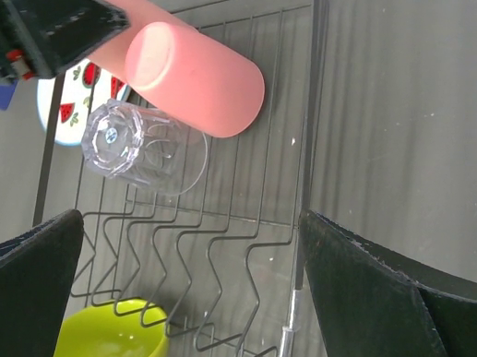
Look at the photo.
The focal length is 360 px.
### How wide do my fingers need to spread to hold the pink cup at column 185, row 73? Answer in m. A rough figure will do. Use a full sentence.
The physical width of the pink cup at column 185, row 73 comes out to 0.07 m.

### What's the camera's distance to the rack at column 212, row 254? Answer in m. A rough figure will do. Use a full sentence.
The rack at column 212, row 254 appears at a camera distance of 0.36 m.

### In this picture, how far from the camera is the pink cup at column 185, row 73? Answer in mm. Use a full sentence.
The pink cup at column 185, row 73 is at a depth of 254 mm.

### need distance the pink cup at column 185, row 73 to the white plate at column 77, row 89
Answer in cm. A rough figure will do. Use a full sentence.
The pink cup at column 185, row 73 and the white plate at column 77, row 89 sit about 31 cm from each other.

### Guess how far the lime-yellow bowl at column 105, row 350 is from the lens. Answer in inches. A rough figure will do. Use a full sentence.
The lime-yellow bowl at column 105, row 350 sits 13 in from the camera.

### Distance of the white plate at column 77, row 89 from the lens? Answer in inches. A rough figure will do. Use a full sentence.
The z-distance from the camera to the white plate at column 77, row 89 is 20 in.

